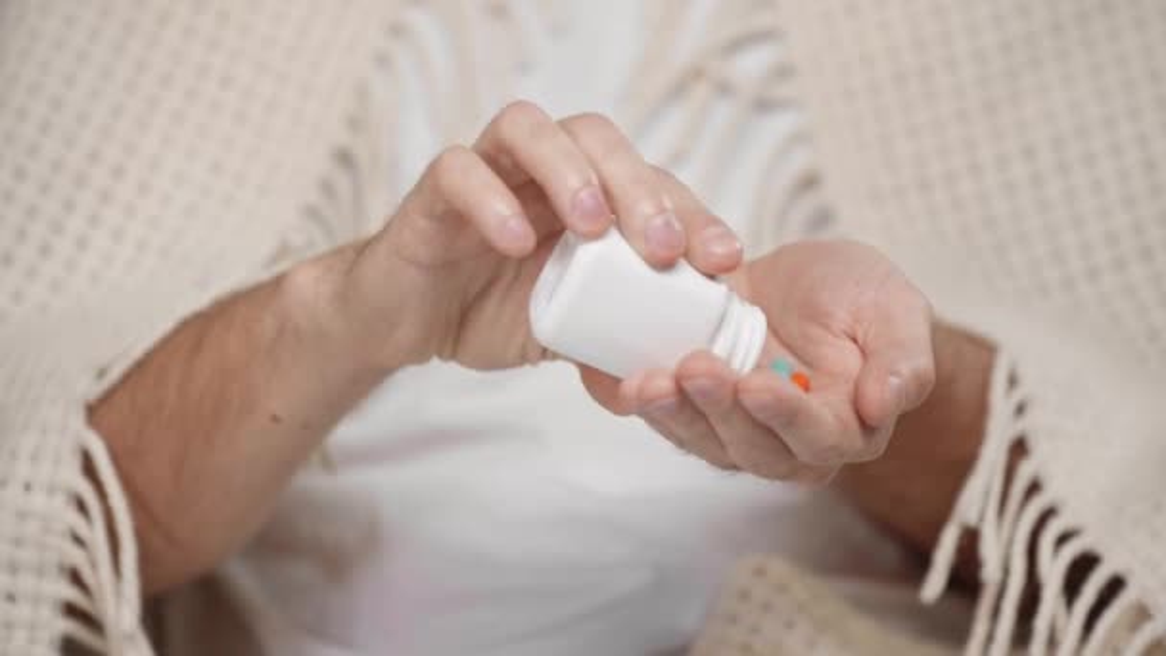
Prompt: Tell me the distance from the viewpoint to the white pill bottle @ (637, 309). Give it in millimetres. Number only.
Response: 719

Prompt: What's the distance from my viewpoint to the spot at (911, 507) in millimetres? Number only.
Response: 991

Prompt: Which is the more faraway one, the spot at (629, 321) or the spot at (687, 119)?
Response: spot at (687, 119)

